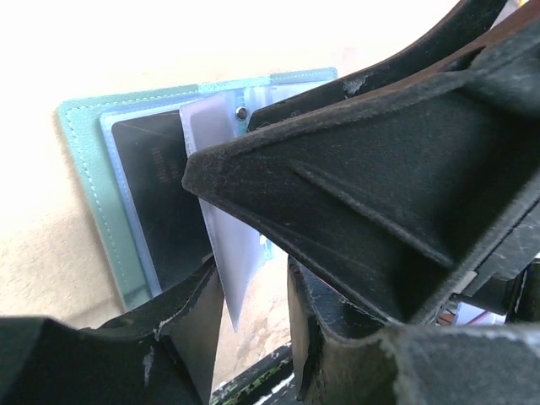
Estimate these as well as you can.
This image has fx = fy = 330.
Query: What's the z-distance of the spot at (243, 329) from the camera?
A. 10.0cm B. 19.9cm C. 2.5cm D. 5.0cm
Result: B
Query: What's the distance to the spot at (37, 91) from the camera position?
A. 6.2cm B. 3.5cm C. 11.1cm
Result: C
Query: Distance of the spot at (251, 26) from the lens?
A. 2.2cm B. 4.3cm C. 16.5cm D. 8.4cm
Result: C
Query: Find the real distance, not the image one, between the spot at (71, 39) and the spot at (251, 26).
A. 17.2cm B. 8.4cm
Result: B
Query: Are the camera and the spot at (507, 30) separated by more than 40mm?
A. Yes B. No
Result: A
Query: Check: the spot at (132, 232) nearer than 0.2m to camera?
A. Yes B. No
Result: A
